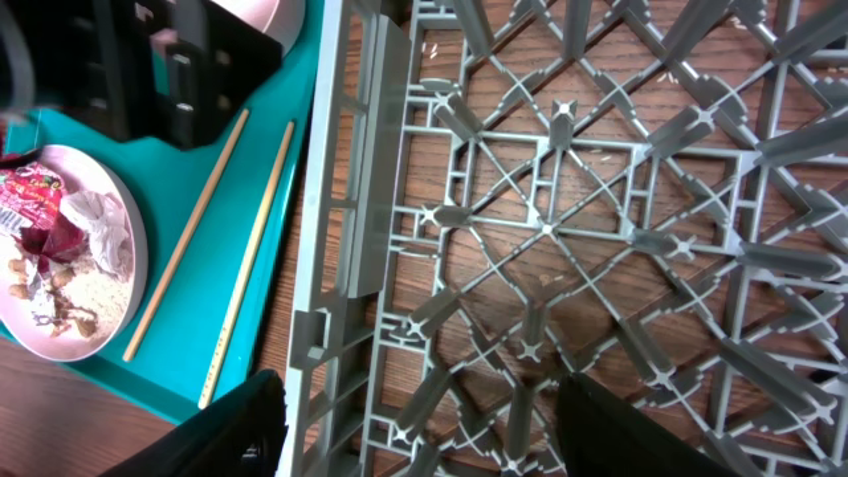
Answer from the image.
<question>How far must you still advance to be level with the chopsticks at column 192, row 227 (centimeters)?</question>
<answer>24.2 centimeters</answer>
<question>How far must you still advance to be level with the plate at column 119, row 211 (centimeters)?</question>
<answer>25.3 centimeters</answer>
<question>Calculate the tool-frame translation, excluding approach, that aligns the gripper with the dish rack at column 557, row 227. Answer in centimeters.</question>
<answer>8.0 centimeters to the right, 3.0 centimeters down</answer>
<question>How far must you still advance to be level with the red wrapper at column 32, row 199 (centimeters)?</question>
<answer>27.1 centimeters</answer>
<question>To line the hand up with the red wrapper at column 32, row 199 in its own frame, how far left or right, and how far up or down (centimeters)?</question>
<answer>33.4 centimeters to the left, 5.1 centimeters down</answer>
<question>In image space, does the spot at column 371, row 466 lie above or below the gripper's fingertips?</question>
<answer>below</answer>
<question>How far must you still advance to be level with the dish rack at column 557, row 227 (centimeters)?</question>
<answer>16.4 centimeters</answer>
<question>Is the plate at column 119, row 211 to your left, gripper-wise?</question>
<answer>yep</answer>
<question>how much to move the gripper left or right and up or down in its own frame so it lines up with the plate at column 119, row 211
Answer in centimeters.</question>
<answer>24.8 centimeters to the left, 5.5 centimeters down</answer>
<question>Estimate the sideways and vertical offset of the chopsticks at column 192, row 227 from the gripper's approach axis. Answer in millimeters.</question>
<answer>184 millimeters to the left, 65 millimeters down</answer>
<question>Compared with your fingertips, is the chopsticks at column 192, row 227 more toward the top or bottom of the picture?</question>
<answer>top</answer>
